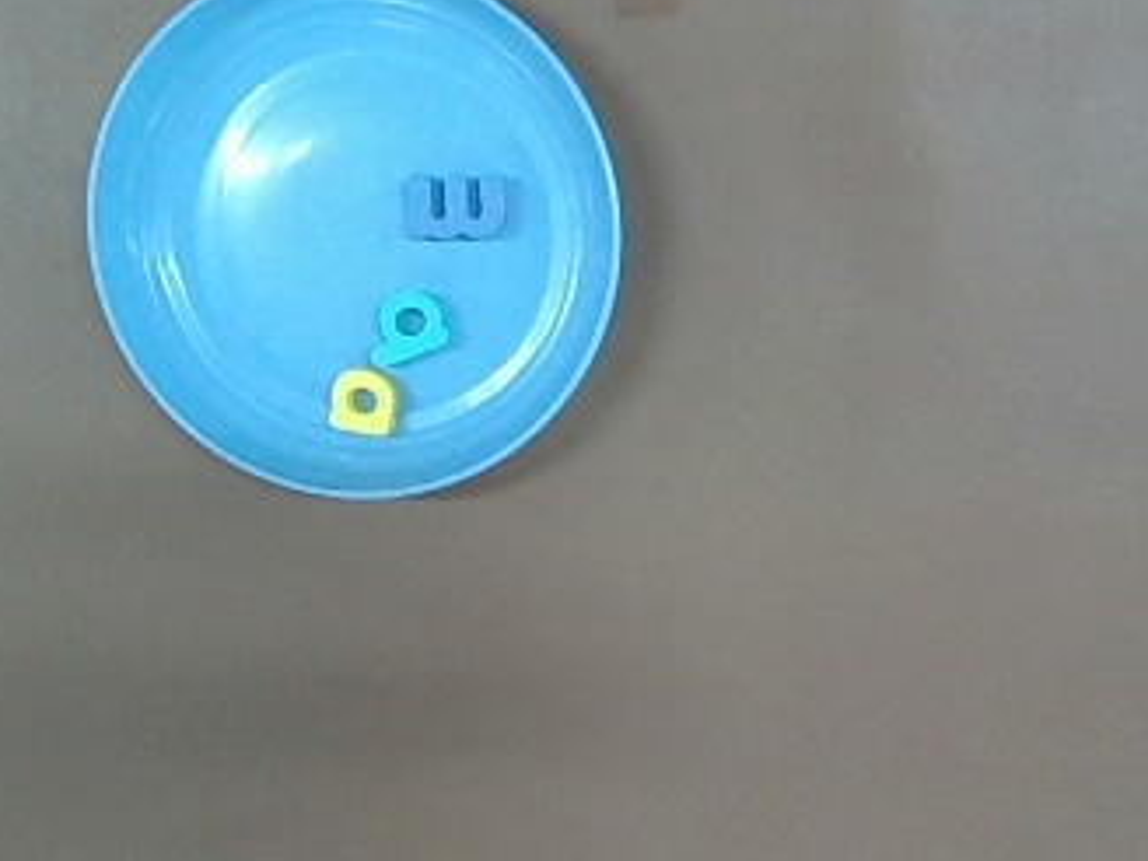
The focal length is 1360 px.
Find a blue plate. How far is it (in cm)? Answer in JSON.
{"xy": [348, 176], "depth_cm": 51.4}
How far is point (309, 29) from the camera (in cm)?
50.2
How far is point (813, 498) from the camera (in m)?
0.536
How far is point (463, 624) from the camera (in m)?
0.548
